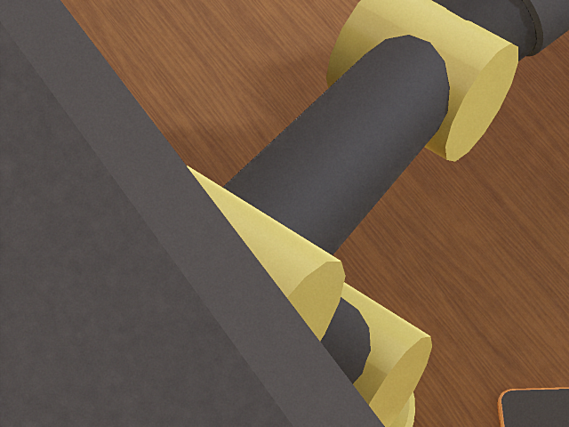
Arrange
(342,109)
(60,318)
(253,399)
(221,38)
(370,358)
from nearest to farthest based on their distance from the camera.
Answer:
(253,399), (60,318), (342,109), (370,358), (221,38)

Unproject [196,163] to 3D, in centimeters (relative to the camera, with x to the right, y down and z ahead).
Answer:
(-6.6, -3.8, 117.2)

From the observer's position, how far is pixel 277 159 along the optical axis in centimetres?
79.9

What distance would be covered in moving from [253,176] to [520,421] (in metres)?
0.348

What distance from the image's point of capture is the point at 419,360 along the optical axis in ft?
3.162

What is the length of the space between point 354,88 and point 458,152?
0.140 m

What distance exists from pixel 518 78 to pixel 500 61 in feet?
0.803

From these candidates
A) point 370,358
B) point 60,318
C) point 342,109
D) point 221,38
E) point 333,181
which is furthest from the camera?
point 221,38

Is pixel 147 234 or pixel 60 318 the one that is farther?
pixel 60 318

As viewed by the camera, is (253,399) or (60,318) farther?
(60,318)

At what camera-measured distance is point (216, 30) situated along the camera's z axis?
4.090 feet

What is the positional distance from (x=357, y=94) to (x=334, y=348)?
0.146m

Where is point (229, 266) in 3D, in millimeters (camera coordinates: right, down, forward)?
(-15, 15, 433)

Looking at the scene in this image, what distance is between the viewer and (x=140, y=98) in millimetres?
1207

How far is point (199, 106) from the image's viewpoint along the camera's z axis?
3.946 ft

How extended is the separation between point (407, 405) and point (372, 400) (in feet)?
0.340

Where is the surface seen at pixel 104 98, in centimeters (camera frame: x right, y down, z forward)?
(-5.4, -3.5, 46.8)

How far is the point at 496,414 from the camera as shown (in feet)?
3.452

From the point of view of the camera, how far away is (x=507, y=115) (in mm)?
1198

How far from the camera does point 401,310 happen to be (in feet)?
3.603

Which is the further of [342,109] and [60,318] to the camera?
[342,109]

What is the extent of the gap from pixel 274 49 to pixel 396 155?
15.02 inches

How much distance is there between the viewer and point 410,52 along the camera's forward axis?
946 millimetres
